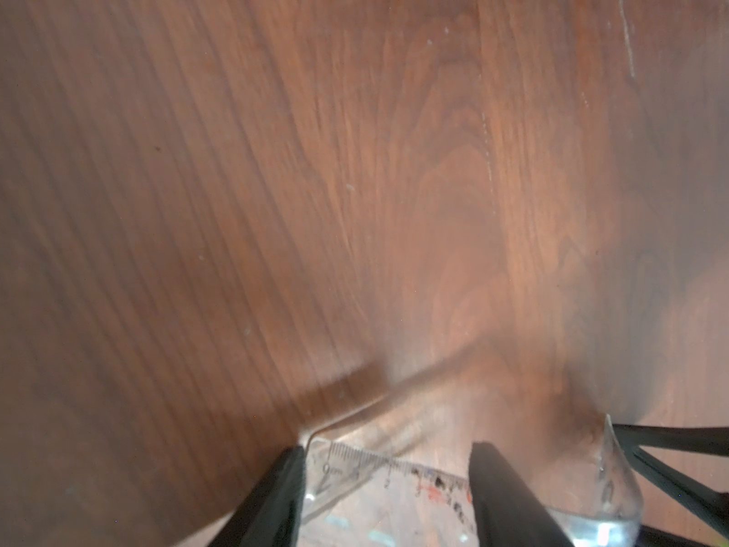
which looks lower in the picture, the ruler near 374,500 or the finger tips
the ruler near 374,500
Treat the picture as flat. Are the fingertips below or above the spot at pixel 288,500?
above
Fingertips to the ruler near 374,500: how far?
approximately 3.0 cm
